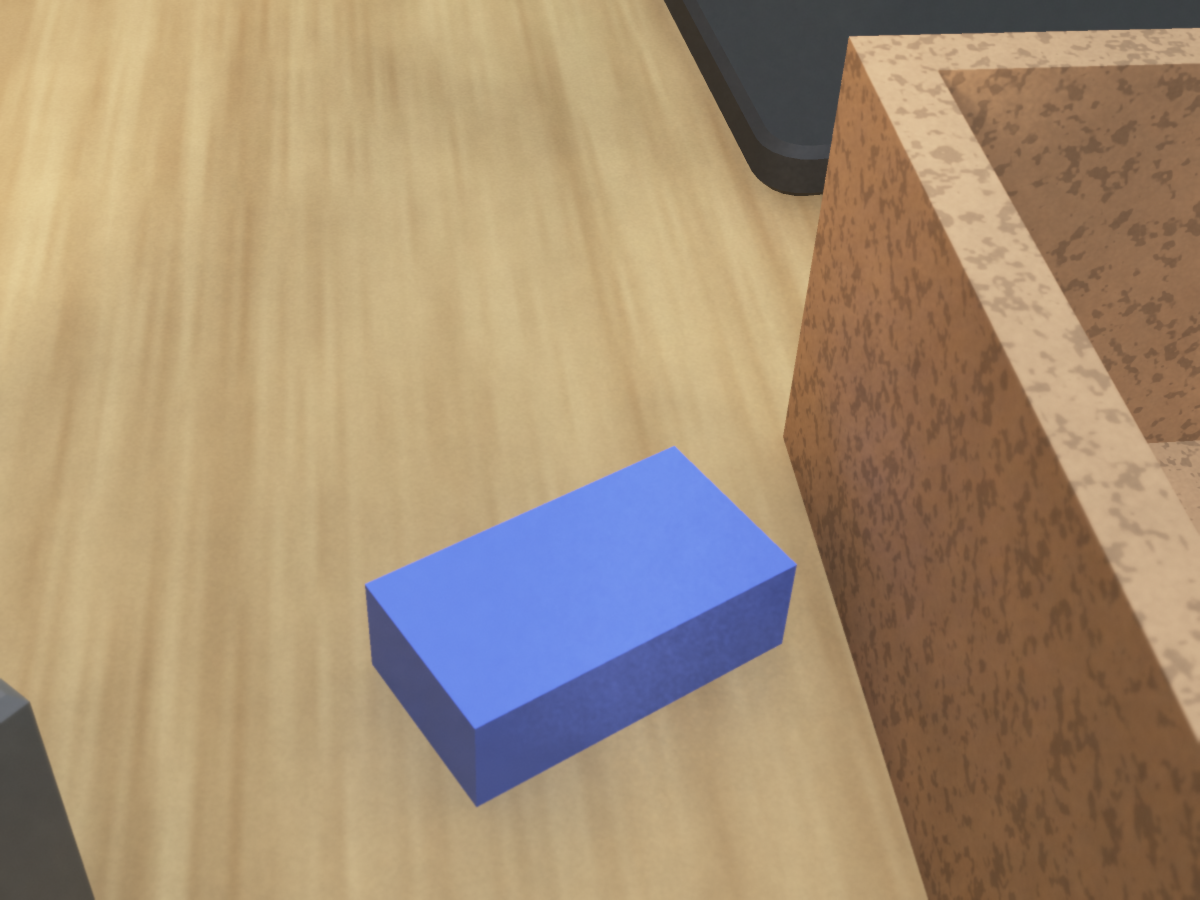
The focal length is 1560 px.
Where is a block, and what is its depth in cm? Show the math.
Position in the image: (576, 620)
Opposite edges: (402, 705), (749, 519)
Apparent span = √((749 − 402)² + (705 − 519)²) = 394 px
True span ≈ 5.6 cm
Depth = focal length × true span ÷ apparent span = 1560 × 5.6 ÷ 394 = 22.2 cm
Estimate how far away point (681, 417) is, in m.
0.270
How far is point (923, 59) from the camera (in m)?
0.212
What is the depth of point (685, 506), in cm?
22.9
